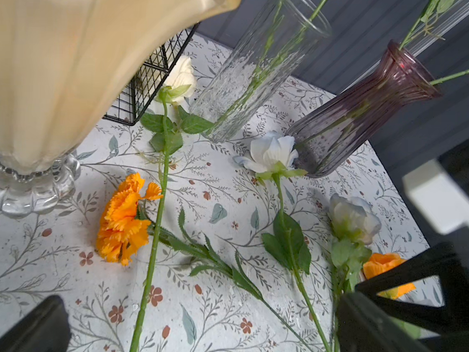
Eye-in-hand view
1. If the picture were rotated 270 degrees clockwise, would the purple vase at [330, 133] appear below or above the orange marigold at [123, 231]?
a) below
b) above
b) above
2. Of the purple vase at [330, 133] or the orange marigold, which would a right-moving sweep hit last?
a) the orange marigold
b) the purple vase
b) the purple vase
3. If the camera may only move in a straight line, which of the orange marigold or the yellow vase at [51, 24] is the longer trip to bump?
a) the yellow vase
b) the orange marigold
b) the orange marigold
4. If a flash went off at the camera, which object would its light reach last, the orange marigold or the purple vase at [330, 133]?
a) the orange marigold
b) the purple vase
b) the purple vase
